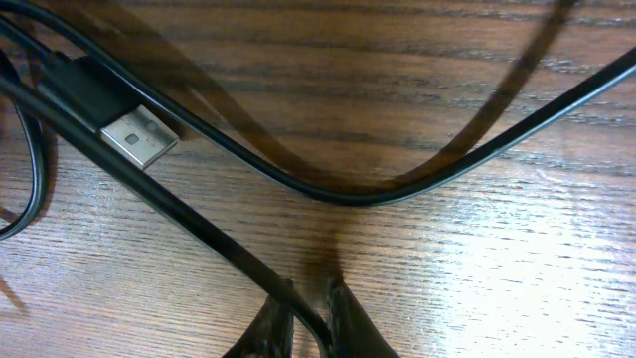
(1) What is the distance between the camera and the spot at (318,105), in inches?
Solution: Its depth is about 3.0 inches.
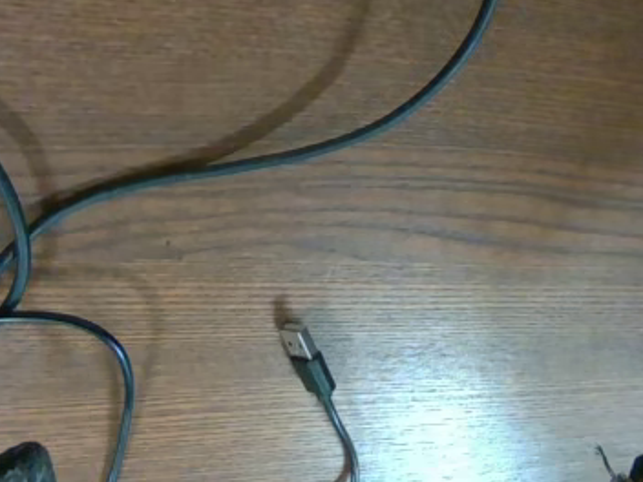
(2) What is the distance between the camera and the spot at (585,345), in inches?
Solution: Its depth is about 10.5 inches.
